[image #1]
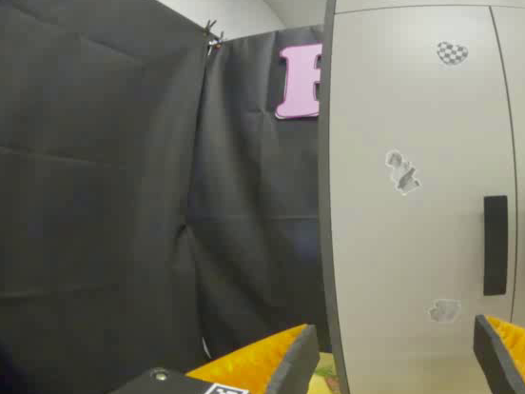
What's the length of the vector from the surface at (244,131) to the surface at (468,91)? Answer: About 818 millimeters.
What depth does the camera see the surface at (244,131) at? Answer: About 1052 millimeters.
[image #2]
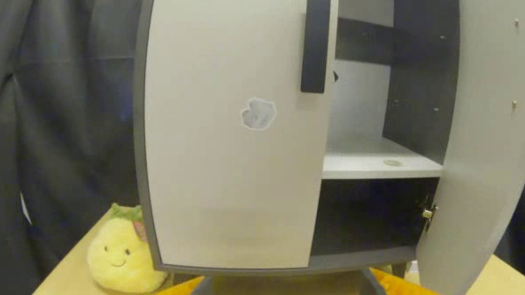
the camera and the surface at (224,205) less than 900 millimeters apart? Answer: Yes.
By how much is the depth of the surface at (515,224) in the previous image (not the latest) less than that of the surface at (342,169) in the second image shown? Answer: 159 millimeters.
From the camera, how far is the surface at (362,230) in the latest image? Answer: About 571 millimeters.
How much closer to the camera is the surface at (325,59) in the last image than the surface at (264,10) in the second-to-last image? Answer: 2076 millimeters.
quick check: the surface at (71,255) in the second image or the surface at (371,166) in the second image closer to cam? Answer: The surface at (371,166) in the second image.
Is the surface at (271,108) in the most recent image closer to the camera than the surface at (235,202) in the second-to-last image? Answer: Yes.
